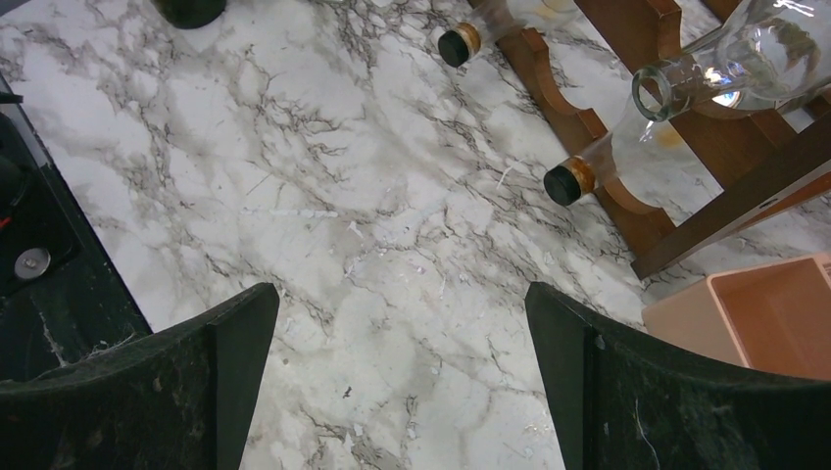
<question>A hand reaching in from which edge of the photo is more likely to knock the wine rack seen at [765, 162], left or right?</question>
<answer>Right</answer>
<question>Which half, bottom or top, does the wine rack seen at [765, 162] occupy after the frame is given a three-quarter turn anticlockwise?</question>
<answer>Bottom</answer>
